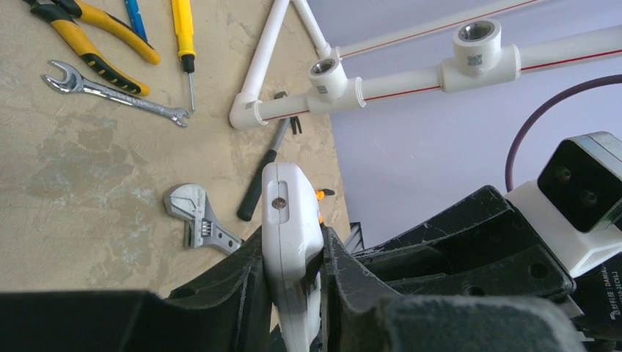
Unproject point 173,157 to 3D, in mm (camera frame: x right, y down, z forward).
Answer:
(-152, -23, 335)

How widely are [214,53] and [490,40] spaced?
32.3 centimetres

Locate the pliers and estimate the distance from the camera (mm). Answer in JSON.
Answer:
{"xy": [74, 36], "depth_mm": 247}

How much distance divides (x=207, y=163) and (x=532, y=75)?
25.57 inches

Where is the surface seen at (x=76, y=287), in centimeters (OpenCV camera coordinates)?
(-18.3, 8.3, 23.8)

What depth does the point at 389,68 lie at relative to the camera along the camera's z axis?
0.733m

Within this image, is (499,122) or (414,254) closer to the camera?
(414,254)

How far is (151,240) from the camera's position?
29.9cm

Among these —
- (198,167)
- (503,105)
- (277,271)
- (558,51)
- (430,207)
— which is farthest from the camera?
(430,207)

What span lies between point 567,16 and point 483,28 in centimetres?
49.4

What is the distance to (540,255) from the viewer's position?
0.529ft

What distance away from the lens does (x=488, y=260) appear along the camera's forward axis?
18.5 cm

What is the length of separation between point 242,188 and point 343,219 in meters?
0.388

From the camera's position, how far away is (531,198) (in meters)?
0.194

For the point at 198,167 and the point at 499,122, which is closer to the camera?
the point at 198,167

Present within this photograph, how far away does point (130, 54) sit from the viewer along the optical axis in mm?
303

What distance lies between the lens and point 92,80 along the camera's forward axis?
0.267 meters

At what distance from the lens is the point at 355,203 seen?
0.848 meters
